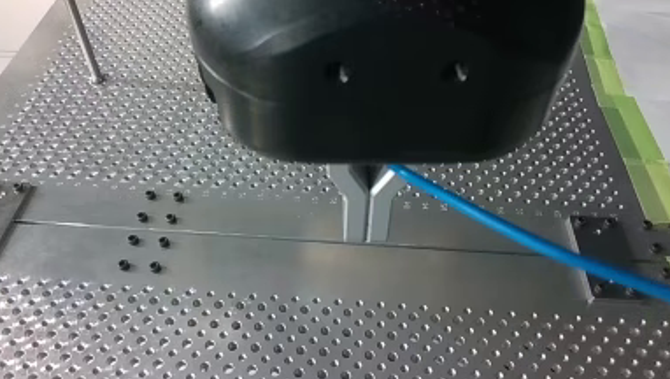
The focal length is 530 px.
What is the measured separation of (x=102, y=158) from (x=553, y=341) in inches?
20.01

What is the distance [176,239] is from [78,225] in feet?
0.34

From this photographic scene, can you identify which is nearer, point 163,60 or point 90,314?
point 90,314

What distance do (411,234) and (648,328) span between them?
0.23 m

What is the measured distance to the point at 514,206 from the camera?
0.58 meters

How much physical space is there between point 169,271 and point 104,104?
0.907 feet

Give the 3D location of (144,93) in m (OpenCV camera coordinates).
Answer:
(-0.245, -0.123, 0.687)

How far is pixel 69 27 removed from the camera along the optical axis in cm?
78.1

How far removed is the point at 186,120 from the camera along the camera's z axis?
657 millimetres

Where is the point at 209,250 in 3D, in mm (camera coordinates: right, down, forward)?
(-125, 61, 529)

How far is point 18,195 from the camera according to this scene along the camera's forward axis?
563mm

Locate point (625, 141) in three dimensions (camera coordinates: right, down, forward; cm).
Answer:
(35.2, -5.8, 65.5)

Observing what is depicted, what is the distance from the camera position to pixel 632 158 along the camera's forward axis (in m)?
0.64

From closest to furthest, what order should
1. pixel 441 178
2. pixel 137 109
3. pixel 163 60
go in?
1. pixel 441 178
2. pixel 137 109
3. pixel 163 60

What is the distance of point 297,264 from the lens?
20.56 inches

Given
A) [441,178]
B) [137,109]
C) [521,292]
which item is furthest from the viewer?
[137,109]

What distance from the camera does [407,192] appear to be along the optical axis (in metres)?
0.59

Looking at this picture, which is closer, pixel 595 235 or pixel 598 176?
pixel 595 235

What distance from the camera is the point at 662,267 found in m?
0.53

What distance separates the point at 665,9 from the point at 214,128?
2.478ft

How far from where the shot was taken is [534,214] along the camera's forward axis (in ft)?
1.88

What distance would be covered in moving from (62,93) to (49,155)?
11.2 cm

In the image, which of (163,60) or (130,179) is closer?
(130,179)
